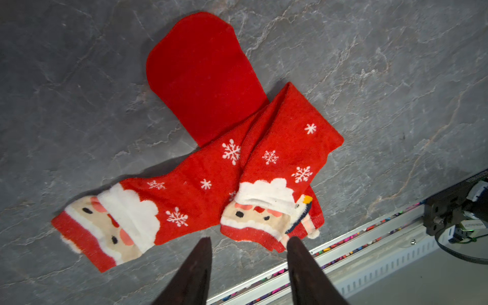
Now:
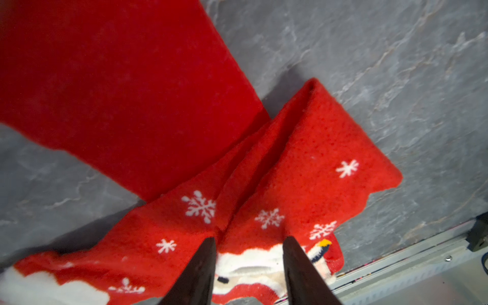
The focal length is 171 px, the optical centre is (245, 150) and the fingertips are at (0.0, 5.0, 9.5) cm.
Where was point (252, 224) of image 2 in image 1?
[260, 160]
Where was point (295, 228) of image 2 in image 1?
[285, 167]
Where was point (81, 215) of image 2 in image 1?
[164, 154]
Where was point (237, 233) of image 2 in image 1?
[252, 165]
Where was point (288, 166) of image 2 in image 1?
[279, 122]
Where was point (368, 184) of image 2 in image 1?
[324, 140]
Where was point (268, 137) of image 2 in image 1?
[269, 109]
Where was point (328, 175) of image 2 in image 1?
[300, 132]
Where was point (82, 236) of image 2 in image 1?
[159, 169]
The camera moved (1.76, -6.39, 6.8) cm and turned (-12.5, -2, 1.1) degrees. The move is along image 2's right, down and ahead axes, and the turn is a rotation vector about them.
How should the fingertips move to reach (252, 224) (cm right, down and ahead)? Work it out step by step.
Match in image 1: (260, 160)
Lens distortion: small
Without the rotation = (260, 160) rotated by (12.5, 2, -1.1) degrees = (266, 122)
Disparity in y = 122 - 224 = -102 px
Pixels from centre = 122 - 150 = -28 px
Depth = (focal length * move down - pixels from centre * move ahead) / disparity = (171 * (-6.39) - (-28) * 6.8) / (-102) = (-1092.69 - (-190.4)) / (-102) = -902.29 / (-102) = 8.8 cm
Right of the camera: about 0.3 cm
Down from the camera: about 3.6 cm
From the fingertips = (right, down, depth) - fingertips = (0.3, 3.6, 8.8) - (0.0, 5.0, 9.5) = (0.3, -1.4, -0.7) cm
Would closing now pinch that exact spot? maybe
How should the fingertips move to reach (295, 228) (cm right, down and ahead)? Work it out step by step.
Match in image 1: (285, 167)
Lens distortion: small
Without the rotation = (285, 167) rotated by (12.5, 2, -1.1) degrees = (291, 129)
Disparity in y = 129 - 228 = -99 px
Pixels from centre = 129 - 150 = -21 px
Depth = (focal length * move down - pixels from centre * move ahead) / disparity = (171 * (-6.39) - (-21) * 6.8) / (-99) = (-1092.69 - (-142.8)) / (-99) = -949.89 / (-99) = 9.6 cm
Right of the camera: about 2.8 cm
Down from the camera: about 4.1 cm
From the fingertips = (right, down, depth) - fingertips = (2.8, 4.1, 9.6) - (0.0, 5.0, 9.5) = (2.8, -0.9, 0.1) cm
Would closing now pinch that exact spot? maybe
